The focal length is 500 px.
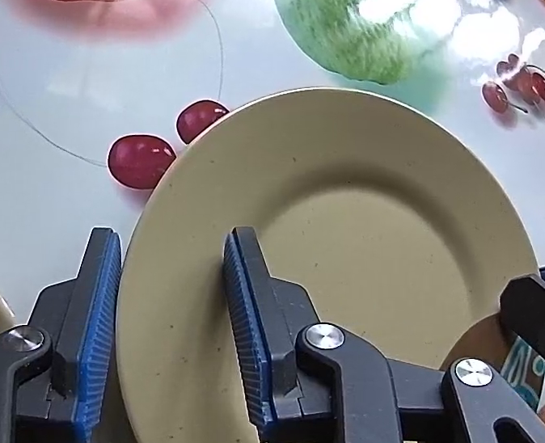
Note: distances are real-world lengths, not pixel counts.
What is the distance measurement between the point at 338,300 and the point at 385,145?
0.05 m

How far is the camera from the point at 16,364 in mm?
71

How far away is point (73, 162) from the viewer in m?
0.13

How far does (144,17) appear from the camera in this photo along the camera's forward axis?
0.16m

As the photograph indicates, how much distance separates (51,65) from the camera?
0.458 feet

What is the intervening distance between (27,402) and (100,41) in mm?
122

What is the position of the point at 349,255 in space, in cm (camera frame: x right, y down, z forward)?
(2.4, 1.1, 15.3)

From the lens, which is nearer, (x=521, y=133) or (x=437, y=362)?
(x=437, y=362)

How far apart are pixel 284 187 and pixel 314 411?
8.3 centimetres

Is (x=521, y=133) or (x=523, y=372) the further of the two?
(x=521, y=133)

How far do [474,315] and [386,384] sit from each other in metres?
0.10

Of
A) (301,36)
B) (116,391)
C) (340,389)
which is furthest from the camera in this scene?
(301,36)

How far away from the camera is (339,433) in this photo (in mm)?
67

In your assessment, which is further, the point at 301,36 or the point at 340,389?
the point at 301,36

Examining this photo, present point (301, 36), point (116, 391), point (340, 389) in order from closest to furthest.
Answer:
point (340, 389)
point (116, 391)
point (301, 36)

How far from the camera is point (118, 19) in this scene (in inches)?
6.09

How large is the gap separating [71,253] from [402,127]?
11.3cm

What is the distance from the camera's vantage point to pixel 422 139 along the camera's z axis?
0.548ft

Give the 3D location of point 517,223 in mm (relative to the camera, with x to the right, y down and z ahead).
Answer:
(92, 5, 171)

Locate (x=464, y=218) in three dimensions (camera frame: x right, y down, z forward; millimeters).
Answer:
(68, 2, 168)

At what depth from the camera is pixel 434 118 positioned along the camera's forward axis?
0.653ft

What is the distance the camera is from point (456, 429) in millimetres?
70

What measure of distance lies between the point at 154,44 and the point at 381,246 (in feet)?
0.33
